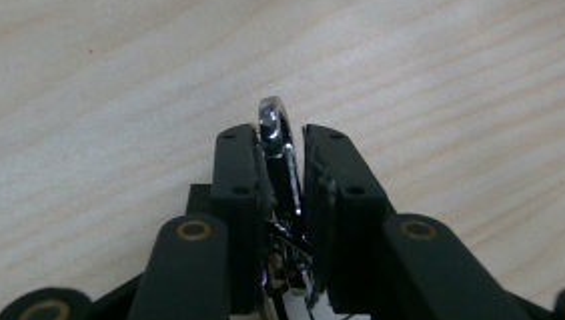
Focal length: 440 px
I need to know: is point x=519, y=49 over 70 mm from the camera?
yes

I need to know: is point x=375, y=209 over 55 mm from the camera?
yes

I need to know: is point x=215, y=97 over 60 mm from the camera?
yes

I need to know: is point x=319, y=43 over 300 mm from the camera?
no

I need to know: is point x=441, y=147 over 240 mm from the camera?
no

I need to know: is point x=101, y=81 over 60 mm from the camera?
yes

